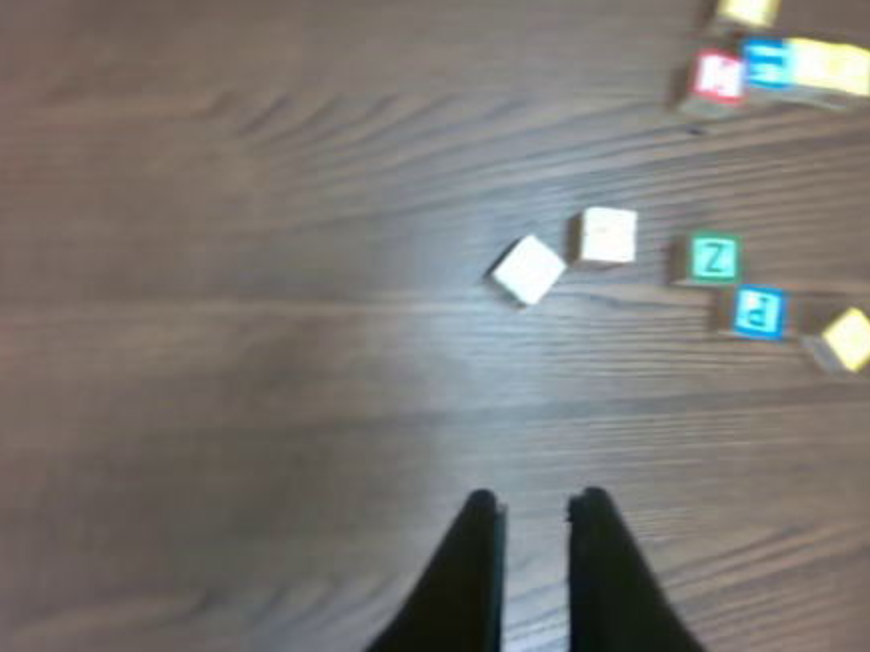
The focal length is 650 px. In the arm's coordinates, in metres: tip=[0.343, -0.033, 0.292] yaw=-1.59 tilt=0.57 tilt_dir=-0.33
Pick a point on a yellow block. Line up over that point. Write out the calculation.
Yellow block: at (853, 339)
Going straight down, the gripper lands at: (427, 390)
Offset right in the image ≈ 0.261 m
Offset up in the image ≈ 0.034 m
Image right, in the arm's axes = (cos(yaw), sin(yaw)) = (cos(-1.59), sin(-1.59)) = (-0.019, -1.000)
Image up, in the arm's axes = (-sin(yaw), cos(yaw)) = (1.000, -0.019)
Move = offset right · image right + offset up · image up = 0.261 · (-0.019, -1.000) + 0.034 · (1.000, -0.019) = (0.029, -0.262) m
Target = tip + move = (0.343, -0.033) + (0.029, -0.262) = (0.372, -0.295) m
Distance to move = √(0.029² + (-0.262)²) = 0.264 m
Lined up before moving (within 0.02 m)? 0.264 ≥ 0.02, so no
